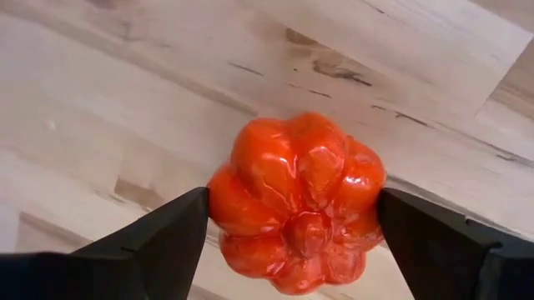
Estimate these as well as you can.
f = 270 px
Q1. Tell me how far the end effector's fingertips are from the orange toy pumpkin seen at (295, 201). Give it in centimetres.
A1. 1.1 centimetres

